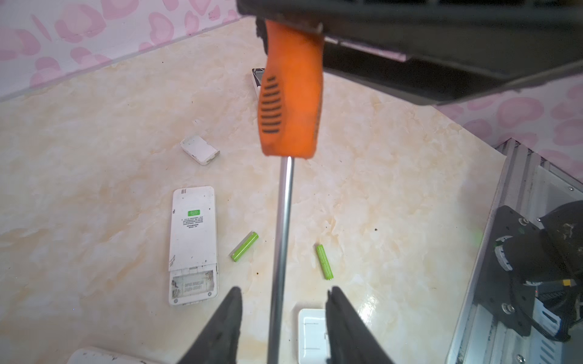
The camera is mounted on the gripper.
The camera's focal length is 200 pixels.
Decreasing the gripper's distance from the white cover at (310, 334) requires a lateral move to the right.
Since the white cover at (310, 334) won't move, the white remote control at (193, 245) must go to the right in the image to meet it.
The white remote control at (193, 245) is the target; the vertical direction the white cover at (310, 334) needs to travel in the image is up.
